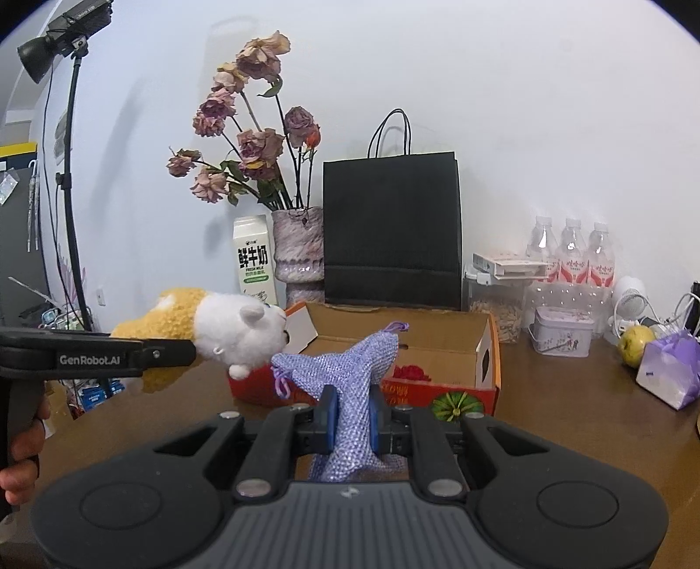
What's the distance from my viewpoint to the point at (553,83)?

~16.4in.

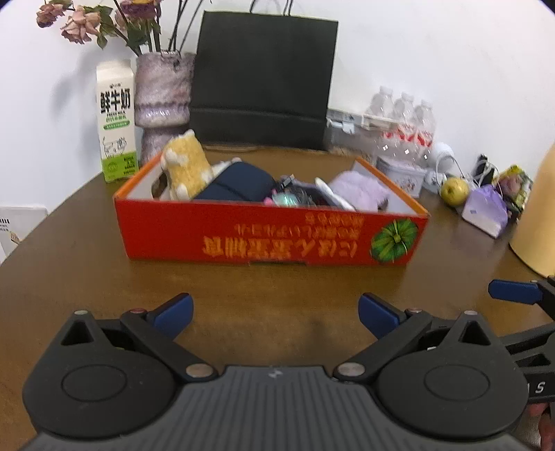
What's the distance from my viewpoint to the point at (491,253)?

~13.3in.

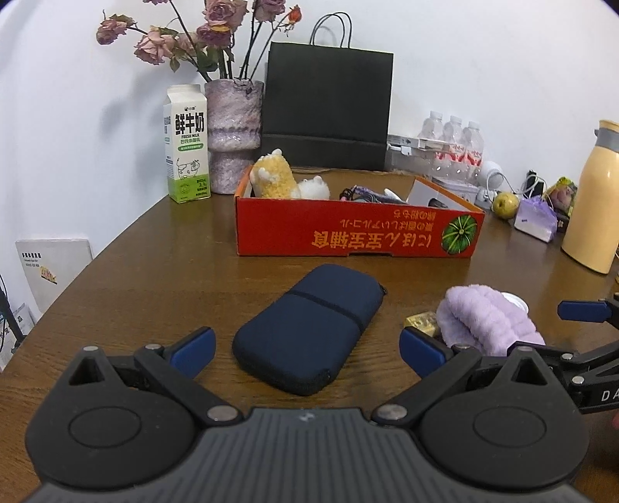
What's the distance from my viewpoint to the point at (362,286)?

~9.6in.

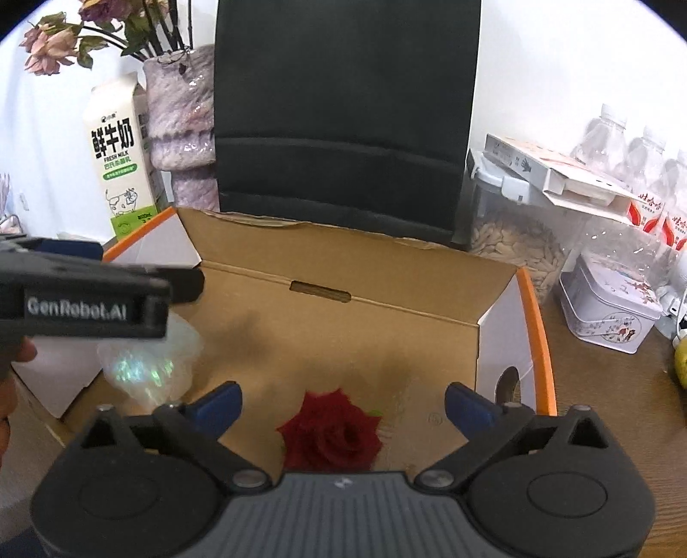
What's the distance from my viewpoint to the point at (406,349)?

~9.5in.

